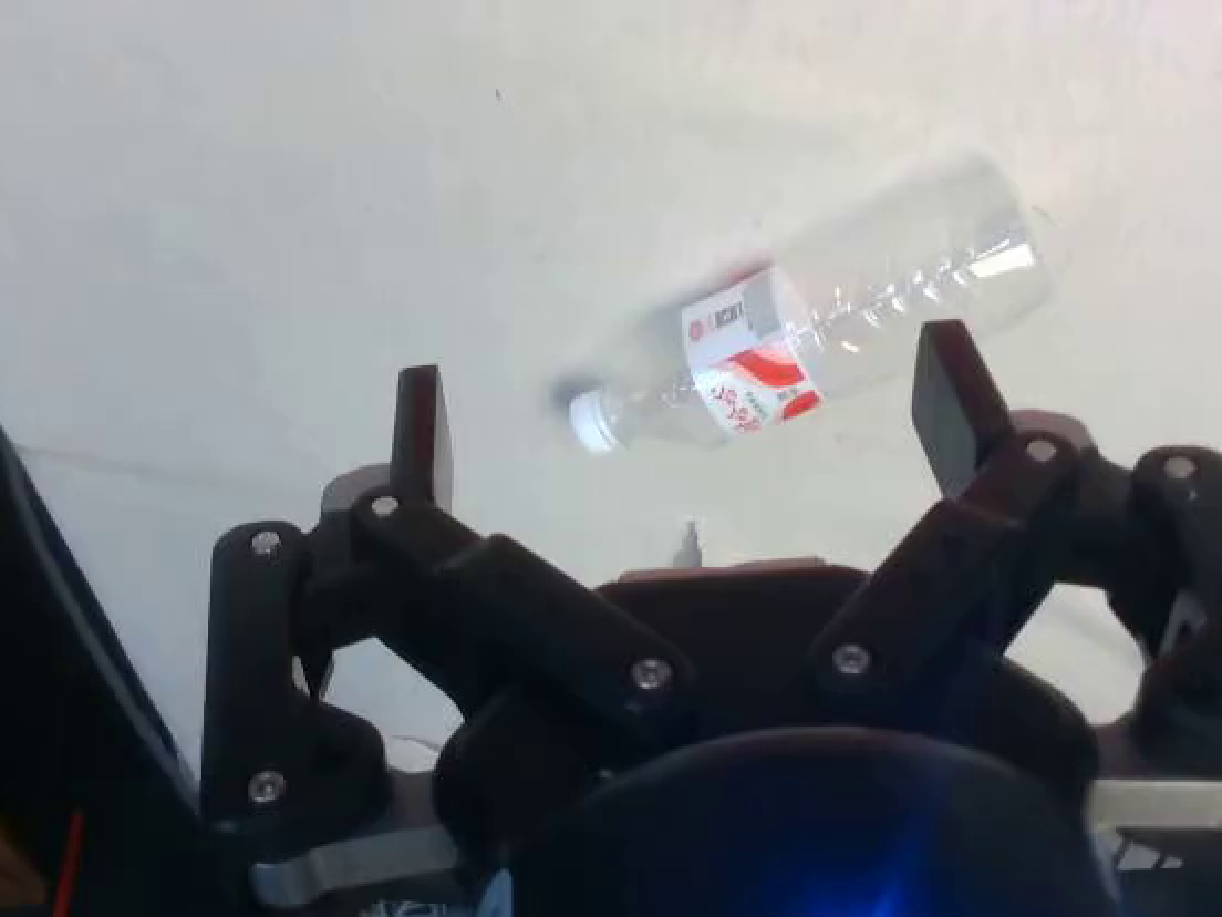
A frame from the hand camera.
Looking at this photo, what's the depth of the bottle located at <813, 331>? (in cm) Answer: 60.0 centimeters
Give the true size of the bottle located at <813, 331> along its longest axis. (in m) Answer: 0.227 meters
